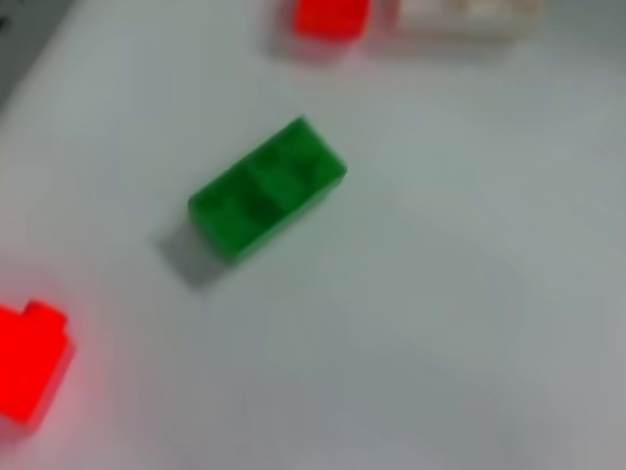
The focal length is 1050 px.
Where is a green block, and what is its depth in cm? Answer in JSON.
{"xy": [291, 170], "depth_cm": 22.5}
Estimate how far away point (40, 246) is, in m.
0.229
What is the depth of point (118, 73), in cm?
24.2
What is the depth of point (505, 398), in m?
0.219
